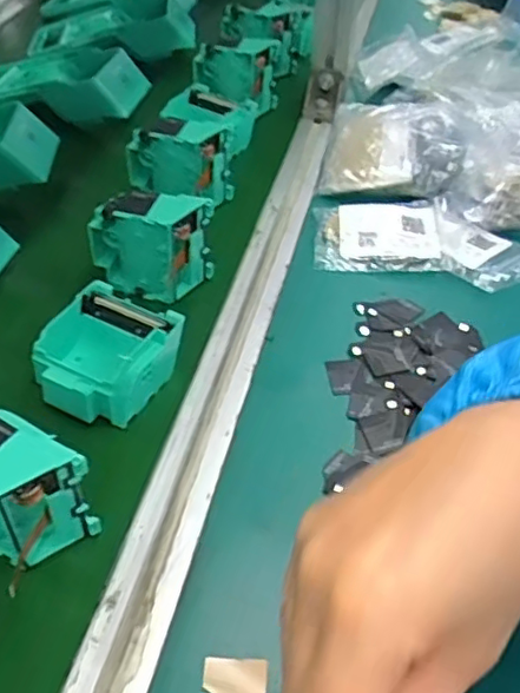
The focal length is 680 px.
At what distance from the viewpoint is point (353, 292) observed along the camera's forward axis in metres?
0.514

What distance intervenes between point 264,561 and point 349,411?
11.5 cm

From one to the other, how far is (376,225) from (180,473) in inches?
10.47

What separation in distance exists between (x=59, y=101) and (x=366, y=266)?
0.350 m

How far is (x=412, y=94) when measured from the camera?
0.679 m

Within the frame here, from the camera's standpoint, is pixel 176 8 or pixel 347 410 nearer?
pixel 347 410

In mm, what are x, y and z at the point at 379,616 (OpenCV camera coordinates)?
(31, 70, 177)

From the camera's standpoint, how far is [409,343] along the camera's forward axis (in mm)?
478

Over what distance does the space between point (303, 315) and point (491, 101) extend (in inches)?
14.05

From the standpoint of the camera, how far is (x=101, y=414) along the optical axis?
0.422 metres

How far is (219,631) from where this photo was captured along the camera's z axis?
339mm

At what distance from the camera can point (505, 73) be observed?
737 mm

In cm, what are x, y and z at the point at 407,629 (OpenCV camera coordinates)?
(3.8, 7.3, 17.6)

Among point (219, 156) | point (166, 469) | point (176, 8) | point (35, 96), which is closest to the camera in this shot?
point (166, 469)

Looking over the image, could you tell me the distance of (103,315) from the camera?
1.494 ft

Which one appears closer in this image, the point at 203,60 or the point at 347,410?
the point at 347,410

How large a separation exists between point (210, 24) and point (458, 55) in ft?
1.586

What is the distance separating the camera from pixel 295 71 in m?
0.786

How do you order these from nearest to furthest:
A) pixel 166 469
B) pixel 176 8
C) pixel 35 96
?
pixel 166 469 → pixel 35 96 → pixel 176 8

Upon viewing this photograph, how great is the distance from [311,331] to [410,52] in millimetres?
428

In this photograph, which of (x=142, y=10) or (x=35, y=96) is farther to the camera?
(x=142, y=10)

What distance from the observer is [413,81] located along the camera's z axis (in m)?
0.696

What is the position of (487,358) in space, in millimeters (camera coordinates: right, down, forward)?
(93, 5, 275)
